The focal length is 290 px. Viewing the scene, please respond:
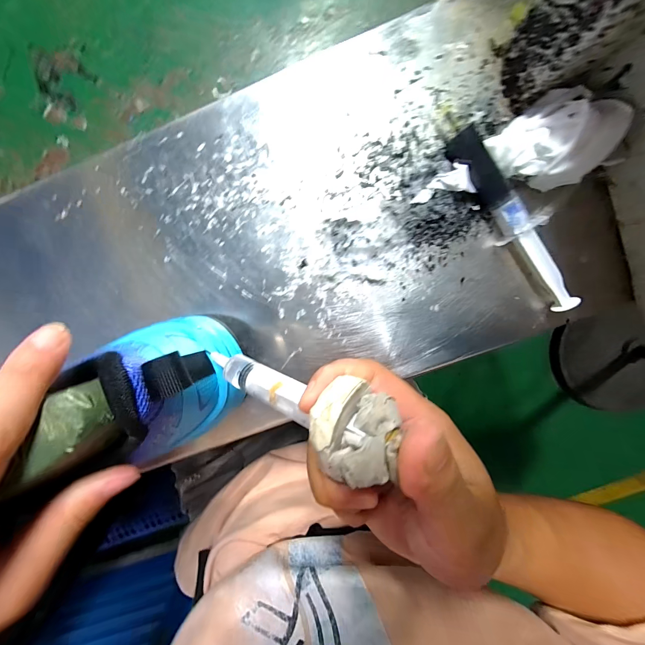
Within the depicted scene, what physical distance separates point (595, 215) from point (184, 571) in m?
0.543

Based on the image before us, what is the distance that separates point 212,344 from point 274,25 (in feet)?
0.787

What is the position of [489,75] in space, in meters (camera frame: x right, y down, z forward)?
(0.110, -0.163, 0.193)

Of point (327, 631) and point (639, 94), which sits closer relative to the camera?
point (639, 94)

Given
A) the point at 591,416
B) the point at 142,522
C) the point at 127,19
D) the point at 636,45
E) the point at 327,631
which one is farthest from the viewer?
the point at 142,522

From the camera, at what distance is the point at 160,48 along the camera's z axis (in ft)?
0.716

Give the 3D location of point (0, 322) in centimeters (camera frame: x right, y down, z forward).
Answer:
(-24.8, -0.1, 21.8)

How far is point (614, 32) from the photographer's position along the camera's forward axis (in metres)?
0.140

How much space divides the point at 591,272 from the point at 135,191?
0.332 meters

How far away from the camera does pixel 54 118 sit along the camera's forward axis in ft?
0.742

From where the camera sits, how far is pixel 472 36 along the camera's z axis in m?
0.189

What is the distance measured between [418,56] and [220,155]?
149 mm

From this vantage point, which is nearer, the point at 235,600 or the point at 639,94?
the point at 639,94

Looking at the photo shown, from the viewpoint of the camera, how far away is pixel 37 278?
21.9 centimetres

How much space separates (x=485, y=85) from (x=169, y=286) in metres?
0.260

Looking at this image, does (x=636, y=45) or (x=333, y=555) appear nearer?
(x=636, y=45)

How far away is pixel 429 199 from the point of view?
7.89 inches

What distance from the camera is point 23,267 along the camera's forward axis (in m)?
0.218

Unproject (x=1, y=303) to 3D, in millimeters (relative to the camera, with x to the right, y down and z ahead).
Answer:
(-249, -15, 220)

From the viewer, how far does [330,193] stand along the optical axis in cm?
20.7

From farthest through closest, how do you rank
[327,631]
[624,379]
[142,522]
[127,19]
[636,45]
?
1. [142,522]
2. [624,379]
3. [127,19]
4. [327,631]
5. [636,45]

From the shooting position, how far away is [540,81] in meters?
0.172

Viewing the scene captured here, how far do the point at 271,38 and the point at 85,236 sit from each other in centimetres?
20.4
